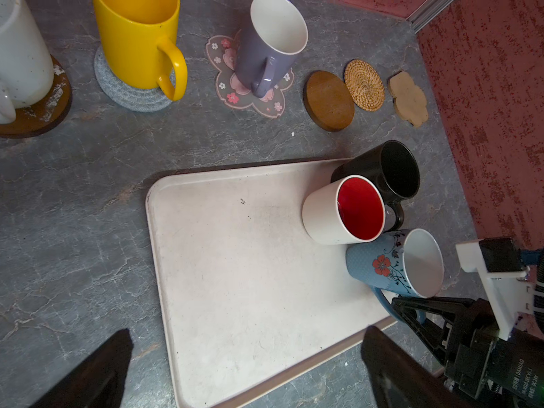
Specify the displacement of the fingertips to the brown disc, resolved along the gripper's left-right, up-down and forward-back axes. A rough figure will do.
Right 15 cm, up 6 cm and forward 41 cm.
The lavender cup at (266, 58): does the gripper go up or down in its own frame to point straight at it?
Up.
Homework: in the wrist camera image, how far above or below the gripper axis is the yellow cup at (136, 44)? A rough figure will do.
Up 12 cm.
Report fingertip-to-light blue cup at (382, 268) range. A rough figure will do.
29 cm.
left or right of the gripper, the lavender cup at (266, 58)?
Right.
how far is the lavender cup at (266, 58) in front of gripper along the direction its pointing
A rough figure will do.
30 cm.
